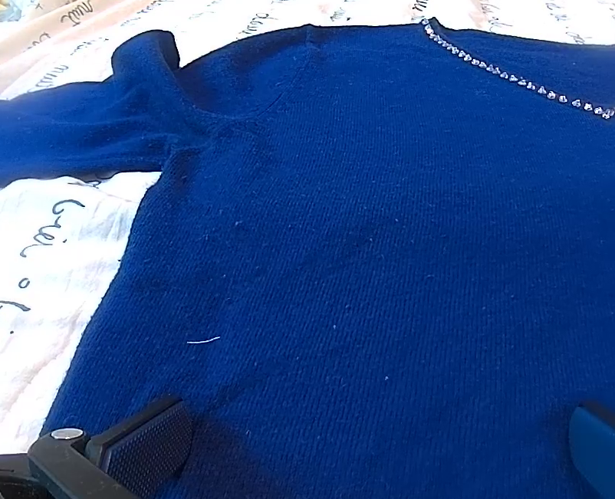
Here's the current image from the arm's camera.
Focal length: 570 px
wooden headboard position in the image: Not in view
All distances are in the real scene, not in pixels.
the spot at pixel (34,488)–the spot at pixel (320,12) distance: 449 millimetres
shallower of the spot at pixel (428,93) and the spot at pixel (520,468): The spot at pixel (520,468)
